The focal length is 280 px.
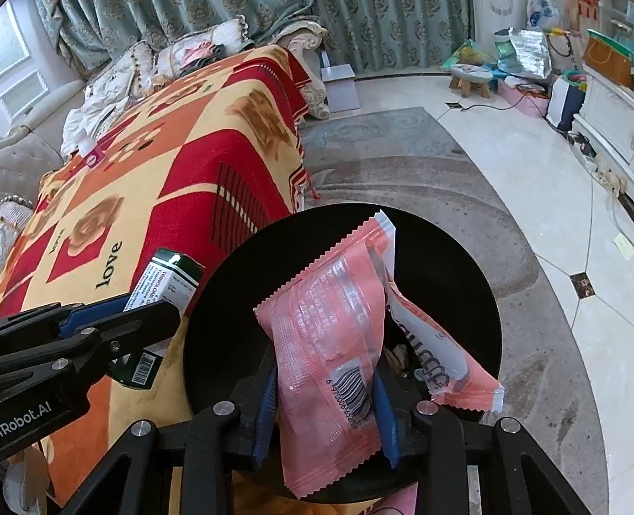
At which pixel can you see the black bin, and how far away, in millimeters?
(464,279), 164 millimeters

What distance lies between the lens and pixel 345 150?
3.573 ft

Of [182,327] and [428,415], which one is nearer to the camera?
[428,415]

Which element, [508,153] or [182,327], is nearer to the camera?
[182,327]

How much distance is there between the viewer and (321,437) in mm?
81

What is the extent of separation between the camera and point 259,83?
0.49 meters

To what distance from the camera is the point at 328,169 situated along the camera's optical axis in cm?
102.9

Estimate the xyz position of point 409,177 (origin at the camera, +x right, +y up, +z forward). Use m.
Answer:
(0.316, 0.281, 0.913)

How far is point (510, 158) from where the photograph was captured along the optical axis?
0.90m

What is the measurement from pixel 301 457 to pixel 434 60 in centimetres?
239.7

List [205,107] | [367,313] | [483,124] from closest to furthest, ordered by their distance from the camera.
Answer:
[367,313] → [205,107] → [483,124]

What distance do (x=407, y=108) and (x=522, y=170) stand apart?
2.204 ft

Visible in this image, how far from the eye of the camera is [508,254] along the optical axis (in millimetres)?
660

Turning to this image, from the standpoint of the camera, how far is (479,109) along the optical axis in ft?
3.84

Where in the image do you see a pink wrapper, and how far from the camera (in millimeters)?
(331, 338), 88 millimeters

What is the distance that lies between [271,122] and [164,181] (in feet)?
0.85

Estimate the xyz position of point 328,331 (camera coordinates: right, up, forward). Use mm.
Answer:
(4, -24, 89)

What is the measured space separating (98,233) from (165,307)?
265 millimetres

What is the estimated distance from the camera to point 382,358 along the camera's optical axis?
9.2cm
